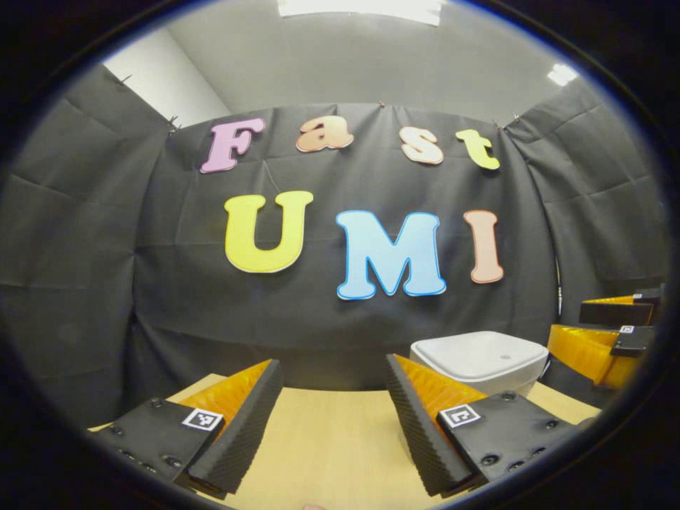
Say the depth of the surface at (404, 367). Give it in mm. 127
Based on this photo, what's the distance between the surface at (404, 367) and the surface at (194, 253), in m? 0.875
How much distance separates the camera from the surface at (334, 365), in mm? 682
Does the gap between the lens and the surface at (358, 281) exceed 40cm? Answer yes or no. Yes
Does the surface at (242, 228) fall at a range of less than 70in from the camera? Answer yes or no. Yes
